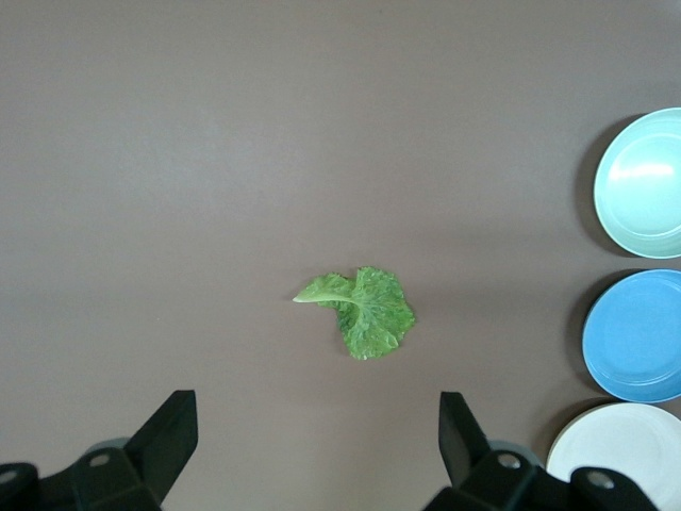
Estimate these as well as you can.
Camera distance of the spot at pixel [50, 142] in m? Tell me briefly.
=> Approximately 0.577 meters.
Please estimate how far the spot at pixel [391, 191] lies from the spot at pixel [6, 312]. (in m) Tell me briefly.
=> Approximately 0.603 meters.
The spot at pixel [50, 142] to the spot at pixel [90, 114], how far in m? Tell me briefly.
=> 0.072 meters or so.
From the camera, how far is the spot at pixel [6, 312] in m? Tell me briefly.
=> Its depth is about 0.618 meters.
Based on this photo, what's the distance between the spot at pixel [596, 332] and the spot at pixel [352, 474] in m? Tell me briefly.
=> roughly 0.429 meters
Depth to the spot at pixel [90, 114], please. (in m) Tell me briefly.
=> Depth: 0.570 meters.
